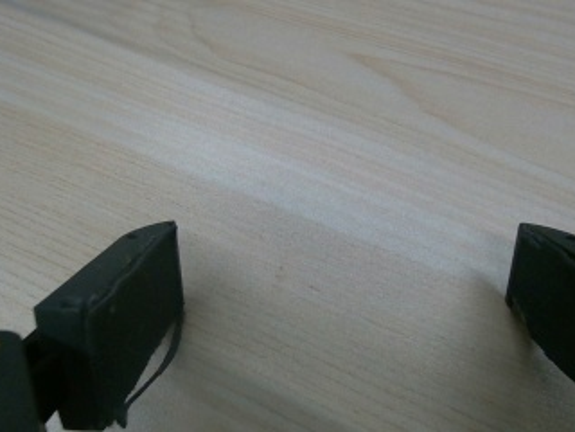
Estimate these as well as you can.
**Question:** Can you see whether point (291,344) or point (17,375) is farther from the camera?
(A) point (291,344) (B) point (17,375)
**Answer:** A

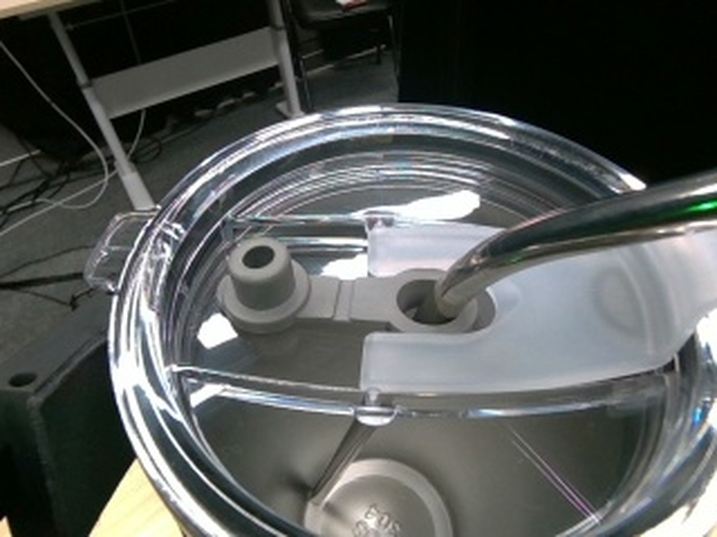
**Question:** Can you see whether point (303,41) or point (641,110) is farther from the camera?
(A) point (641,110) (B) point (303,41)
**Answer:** B

